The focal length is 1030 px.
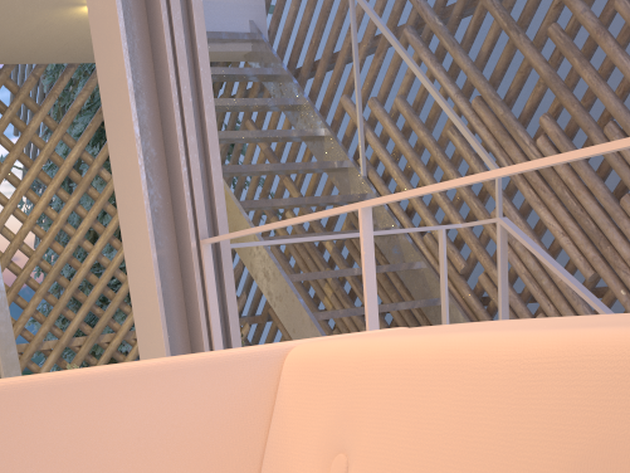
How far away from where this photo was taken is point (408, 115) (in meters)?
3.60

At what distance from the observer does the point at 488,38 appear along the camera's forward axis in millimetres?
3403

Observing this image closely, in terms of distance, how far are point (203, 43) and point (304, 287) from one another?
6.78ft

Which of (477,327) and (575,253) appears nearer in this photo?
(477,327)

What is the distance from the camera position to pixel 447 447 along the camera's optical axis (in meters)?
0.58

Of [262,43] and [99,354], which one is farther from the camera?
[99,354]

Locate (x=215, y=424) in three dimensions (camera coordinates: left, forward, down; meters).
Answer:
(0.07, 0.76, 0.12)

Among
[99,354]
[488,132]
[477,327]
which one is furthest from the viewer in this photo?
[99,354]

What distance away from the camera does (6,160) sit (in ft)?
13.2

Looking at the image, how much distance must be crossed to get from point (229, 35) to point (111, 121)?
6.71ft

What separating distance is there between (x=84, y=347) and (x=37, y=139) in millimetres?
694

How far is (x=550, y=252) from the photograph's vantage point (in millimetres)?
3197

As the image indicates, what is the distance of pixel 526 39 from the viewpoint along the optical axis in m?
3.21

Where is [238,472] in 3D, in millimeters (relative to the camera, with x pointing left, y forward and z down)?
(56, 765, 157)

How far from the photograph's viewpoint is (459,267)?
11.2 ft

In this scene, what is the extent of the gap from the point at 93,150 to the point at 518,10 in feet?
7.06

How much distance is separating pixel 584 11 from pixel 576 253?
54 cm

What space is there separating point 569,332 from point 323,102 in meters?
3.54

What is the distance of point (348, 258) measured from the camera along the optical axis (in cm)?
397

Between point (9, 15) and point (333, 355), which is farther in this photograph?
point (9, 15)

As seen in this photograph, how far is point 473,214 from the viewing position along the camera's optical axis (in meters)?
3.46

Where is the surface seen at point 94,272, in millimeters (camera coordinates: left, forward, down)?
(1078, 5519, 158)

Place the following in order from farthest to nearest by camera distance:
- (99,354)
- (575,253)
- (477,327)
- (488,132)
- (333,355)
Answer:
1. (99,354)
2. (488,132)
3. (575,253)
4. (333,355)
5. (477,327)
